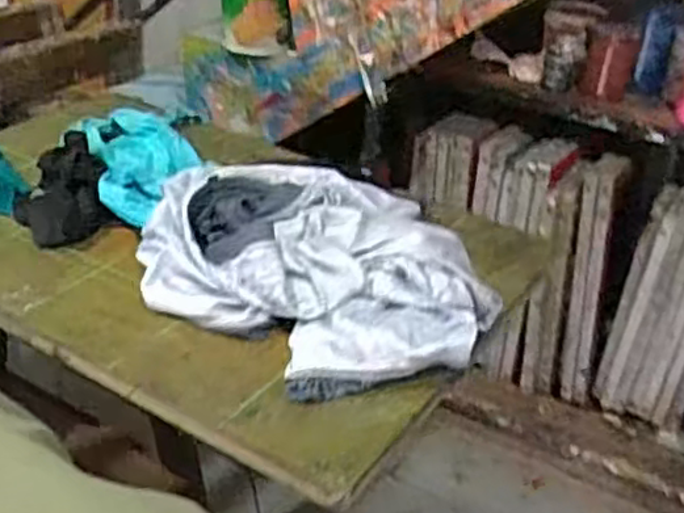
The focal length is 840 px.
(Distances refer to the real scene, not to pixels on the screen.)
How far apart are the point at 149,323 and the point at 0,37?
2.339ft

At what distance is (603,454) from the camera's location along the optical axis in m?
1.899

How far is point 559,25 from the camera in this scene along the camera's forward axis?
183.0cm

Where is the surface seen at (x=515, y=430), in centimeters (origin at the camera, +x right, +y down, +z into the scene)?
(39.4, 39.8, 192.4)

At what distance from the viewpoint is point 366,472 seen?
0.552 m

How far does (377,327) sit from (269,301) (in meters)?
0.087

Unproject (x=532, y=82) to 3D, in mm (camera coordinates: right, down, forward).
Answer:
(421, -387, 1901)

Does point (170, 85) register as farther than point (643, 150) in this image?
Yes

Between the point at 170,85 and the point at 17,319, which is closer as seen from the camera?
the point at 17,319

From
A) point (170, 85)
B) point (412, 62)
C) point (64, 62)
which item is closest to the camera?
point (64, 62)

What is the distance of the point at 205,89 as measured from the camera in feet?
6.635

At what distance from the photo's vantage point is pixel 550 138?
6.185 ft

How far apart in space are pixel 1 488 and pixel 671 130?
160.7 centimetres

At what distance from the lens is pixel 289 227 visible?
0.730 metres

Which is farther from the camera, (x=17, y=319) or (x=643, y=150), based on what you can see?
(x=643, y=150)

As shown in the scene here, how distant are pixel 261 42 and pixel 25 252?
1.261 m

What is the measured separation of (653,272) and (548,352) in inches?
12.18

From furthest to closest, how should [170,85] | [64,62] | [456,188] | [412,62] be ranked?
[170,85] → [456,188] → [412,62] → [64,62]

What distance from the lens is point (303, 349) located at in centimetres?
62.3

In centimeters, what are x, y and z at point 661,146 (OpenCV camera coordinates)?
(66.3, -22.9, 178.9)

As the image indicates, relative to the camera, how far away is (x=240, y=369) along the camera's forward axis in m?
0.623

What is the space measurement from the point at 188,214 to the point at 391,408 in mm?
259

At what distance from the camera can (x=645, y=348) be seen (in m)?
1.911
